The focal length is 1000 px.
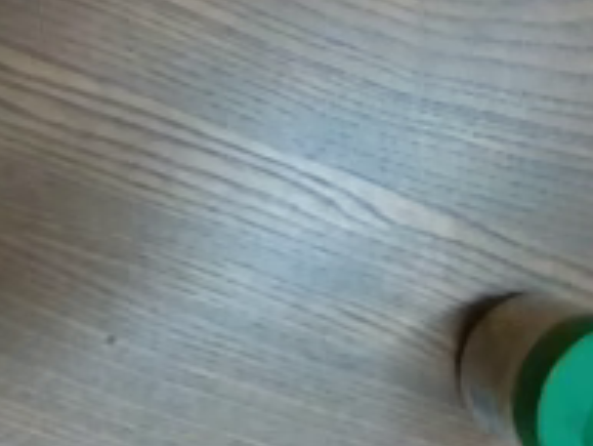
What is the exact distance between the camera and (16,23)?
398 mm

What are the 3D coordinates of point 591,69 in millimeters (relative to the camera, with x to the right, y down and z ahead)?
(133, -69, 443)

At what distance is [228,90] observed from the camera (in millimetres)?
415

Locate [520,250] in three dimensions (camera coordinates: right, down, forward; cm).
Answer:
(10.0, 1.2, 44.3)

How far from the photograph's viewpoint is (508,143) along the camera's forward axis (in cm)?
43.8

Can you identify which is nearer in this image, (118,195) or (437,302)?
(118,195)

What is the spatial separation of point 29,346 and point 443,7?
0.224 metres

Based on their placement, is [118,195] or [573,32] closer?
[118,195]

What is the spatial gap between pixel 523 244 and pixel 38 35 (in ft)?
0.738

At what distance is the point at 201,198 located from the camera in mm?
416

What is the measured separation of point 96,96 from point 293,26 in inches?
3.39

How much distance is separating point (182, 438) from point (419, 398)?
0.340 ft

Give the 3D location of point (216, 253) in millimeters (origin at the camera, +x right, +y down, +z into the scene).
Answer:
(-33, 13, 418)

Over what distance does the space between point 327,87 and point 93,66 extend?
97 mm

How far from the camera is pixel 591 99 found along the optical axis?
44.4cm

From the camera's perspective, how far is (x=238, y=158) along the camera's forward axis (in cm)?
41.7

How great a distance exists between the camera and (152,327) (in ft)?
1.362

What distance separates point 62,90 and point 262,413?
0.516 feet

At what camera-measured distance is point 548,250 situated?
1.460 ft

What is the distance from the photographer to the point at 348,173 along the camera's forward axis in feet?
1.398
